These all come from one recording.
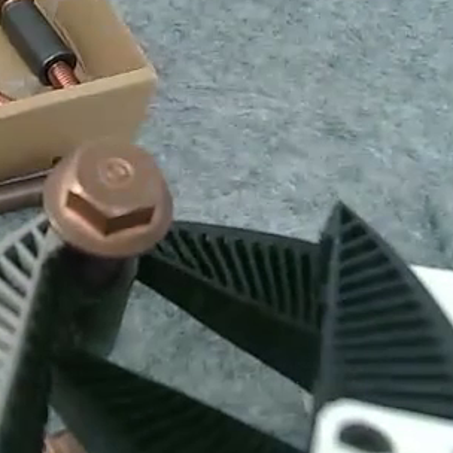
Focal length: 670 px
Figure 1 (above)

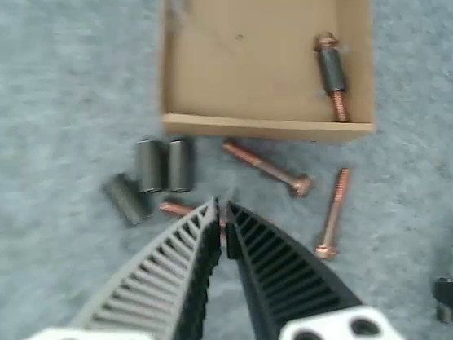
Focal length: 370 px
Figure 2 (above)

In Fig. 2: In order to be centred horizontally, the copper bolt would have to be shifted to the left.
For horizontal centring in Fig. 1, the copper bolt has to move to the right.
